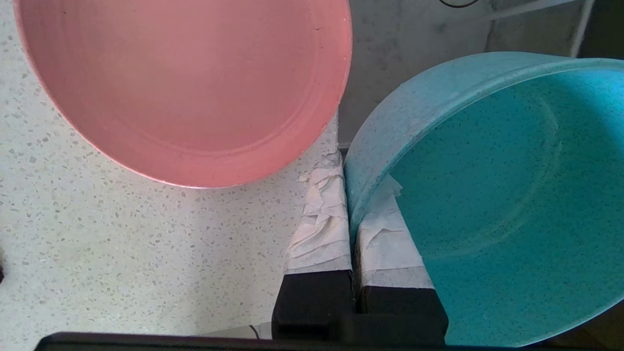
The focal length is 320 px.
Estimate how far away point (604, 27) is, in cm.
51.5
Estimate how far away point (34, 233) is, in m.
0.251
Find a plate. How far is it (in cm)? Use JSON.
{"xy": [185, 82], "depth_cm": 23.1}
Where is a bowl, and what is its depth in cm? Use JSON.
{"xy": [512, 194], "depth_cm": 18.2}
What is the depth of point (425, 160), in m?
0.165
